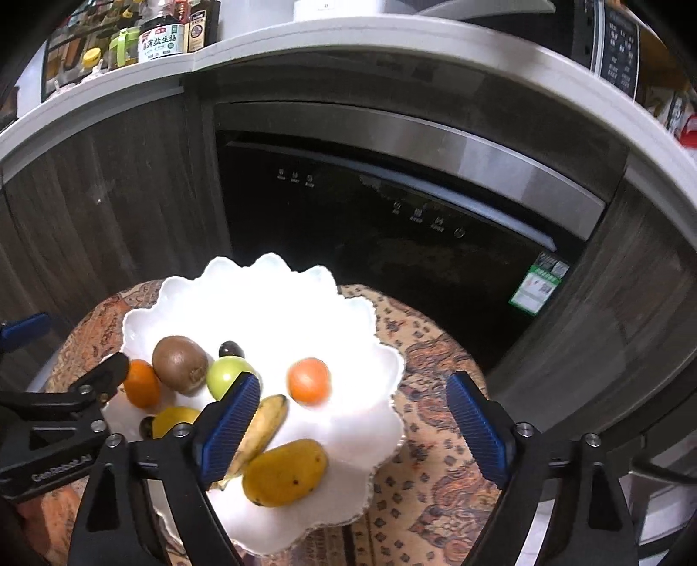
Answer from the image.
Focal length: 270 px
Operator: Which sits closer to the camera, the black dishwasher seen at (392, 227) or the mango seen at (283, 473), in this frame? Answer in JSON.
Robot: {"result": "mango"}
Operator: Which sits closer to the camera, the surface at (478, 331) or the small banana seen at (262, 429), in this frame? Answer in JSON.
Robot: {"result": "small banana seen at (262, 429)"}
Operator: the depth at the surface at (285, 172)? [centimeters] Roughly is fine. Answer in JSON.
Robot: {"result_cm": 37}
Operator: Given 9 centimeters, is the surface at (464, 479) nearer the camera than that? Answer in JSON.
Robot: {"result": false}
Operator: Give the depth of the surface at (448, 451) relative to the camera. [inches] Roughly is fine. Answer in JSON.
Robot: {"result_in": 9}
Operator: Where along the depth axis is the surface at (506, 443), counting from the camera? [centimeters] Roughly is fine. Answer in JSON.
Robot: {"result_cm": 6}
